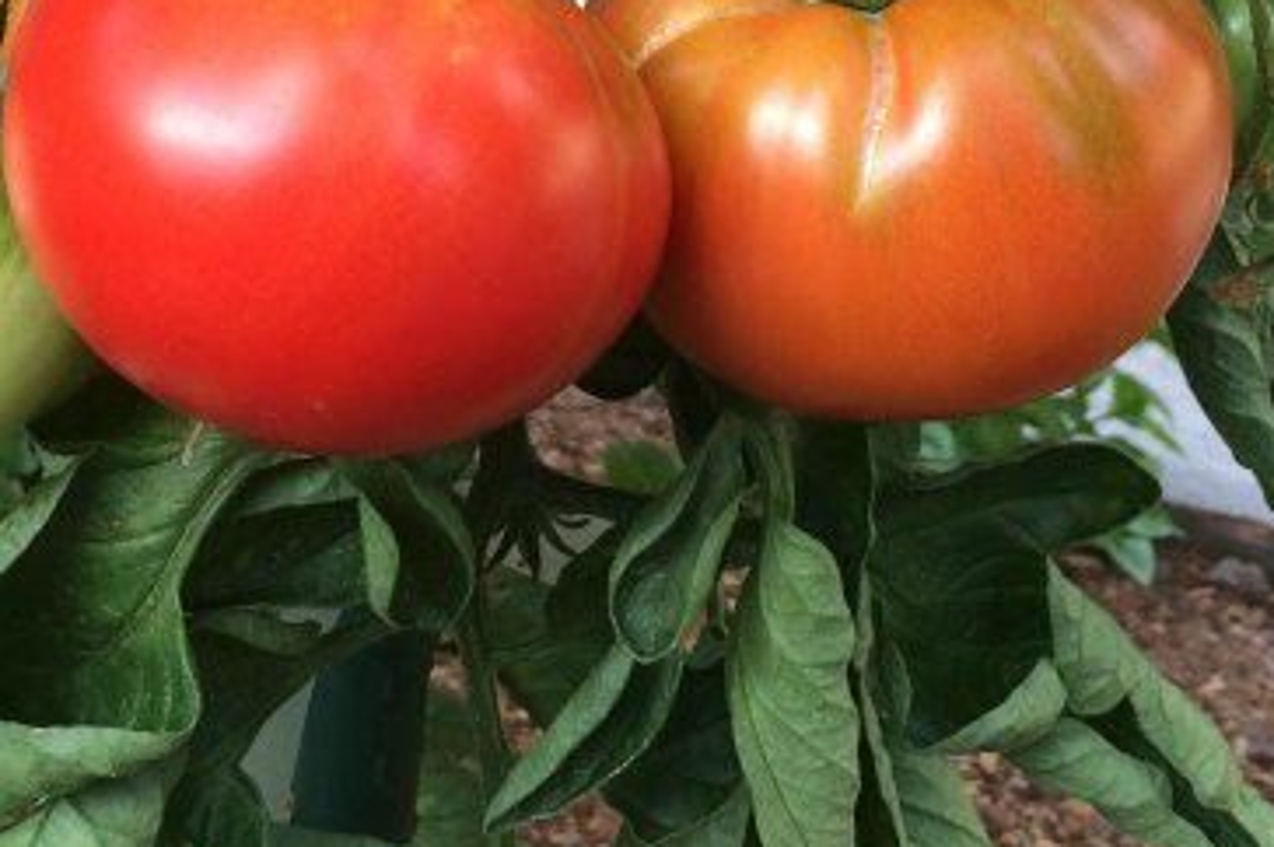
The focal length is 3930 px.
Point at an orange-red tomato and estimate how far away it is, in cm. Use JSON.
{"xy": [915, 138], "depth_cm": 49.8}
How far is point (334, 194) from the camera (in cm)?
47.0
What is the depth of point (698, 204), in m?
0.508
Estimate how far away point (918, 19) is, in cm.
50.5
